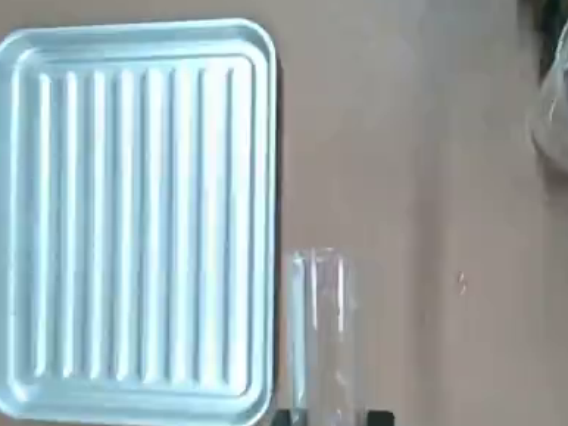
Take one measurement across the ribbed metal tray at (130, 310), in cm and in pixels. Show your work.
Actual span ~ 25.6 cm
Edge pixels: (130, 25), (130, 425)
Span in pixels = 425 - 25 = 400 px
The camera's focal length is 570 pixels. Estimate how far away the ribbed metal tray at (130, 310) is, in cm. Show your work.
Depth = focal length * actual span / span in pixels = 570 * 25.6 / 400 = 36.5 cm
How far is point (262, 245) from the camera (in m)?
0.357
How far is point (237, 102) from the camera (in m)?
0.359
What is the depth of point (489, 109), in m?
0.344
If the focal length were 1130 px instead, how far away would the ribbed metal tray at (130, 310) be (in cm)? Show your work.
Depth = focal length * actual span / span in pixels = 1130 * 25.6 / 400 = 72.3 cm
